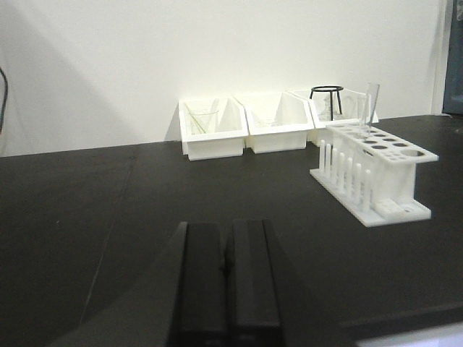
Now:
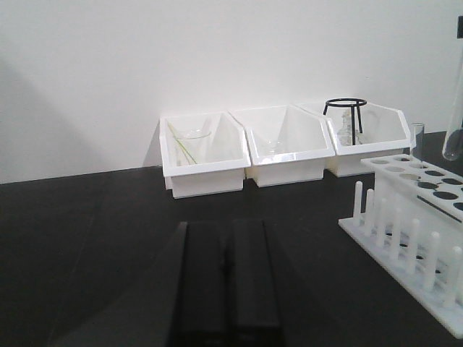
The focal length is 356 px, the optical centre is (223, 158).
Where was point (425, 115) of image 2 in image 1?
[400, 101]
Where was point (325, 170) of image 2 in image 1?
[309, 142]
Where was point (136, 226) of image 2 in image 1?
[162, 176]
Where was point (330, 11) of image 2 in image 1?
[318, 15]
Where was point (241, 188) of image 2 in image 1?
[241, 153]
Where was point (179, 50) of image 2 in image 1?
[195, 47]
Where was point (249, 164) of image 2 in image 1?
[247, 134]
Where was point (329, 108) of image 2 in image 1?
[314, 93]
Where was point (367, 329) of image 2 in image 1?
[311, 223]
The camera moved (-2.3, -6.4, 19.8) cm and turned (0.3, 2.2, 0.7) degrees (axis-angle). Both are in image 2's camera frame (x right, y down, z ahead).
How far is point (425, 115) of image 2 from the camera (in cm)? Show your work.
Match in image 1: (400, 101)
Lens distortion: small
Corrected for the turn = (400, 101) rotated by (-0.3, -2.2, -0.7) degrees = (382, 102)
Parallax in x = 382 - 425 = -43 px
Pixels from centre = 382 - 223 = 159 px
Depth = (focal length · move right - pixels from centre · move ahead) / parallax = (356 · (-2.3) - 159 · 19.8) / (-43) = (-818.8 - 3148.2) / (-43) = -3967 / (-43) = 92.3 cm
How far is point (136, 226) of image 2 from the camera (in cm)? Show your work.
Match in image 1: (162, 176)
Lens distortion: small
Corrected for the turn = (162, 176) rotated by (-0.3, -2.2, -0.7) degrees = (148, 179)
Parallax in y = 179 - 226 = -47 px
Pixels from centre = 179 - 158 = 21 px
Depth = (focal length · move down - pixels from centre · move ahead) / parallax = (356 · (-6.4) - 21 · 19.8) / (-47) = (-2278.4 - 415.8) / (-47) = -2694.2 / (-47) = 57.3 cm
